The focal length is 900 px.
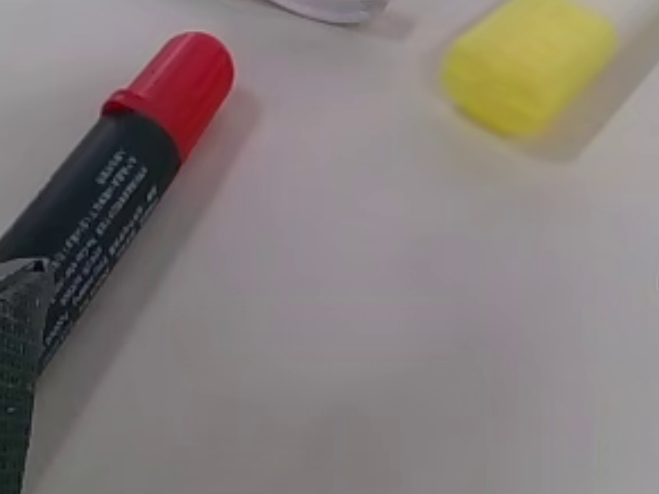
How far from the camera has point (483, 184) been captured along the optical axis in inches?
7.34

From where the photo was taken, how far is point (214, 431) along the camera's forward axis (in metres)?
0.14

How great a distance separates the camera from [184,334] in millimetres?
153

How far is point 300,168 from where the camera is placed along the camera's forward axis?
18.2 cm

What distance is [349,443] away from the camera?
0.14 metres

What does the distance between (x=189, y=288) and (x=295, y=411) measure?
0.03 meters

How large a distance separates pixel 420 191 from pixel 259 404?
0.06m

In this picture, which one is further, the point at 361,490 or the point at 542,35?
the point at 542,35

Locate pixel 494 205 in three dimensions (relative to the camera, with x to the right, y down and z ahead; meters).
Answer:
(0.033, -0.009, 0.183)

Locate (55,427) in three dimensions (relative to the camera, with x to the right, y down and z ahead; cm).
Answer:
(-4.2, 2.8, 13.6)

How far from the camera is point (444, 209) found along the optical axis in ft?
0.59

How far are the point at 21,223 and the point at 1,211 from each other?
0.03 meters

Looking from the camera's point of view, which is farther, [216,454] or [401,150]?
[401,150]

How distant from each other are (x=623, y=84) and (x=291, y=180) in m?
0.09

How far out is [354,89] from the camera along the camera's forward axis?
7.85 inches

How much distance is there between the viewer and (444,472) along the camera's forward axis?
141 mm

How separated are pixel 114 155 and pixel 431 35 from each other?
0.10 metres

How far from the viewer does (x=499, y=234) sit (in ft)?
0.58

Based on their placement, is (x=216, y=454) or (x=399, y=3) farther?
(x=399, y=3)

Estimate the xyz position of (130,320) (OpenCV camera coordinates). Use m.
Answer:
(-0.034, 0.013, 0.153)
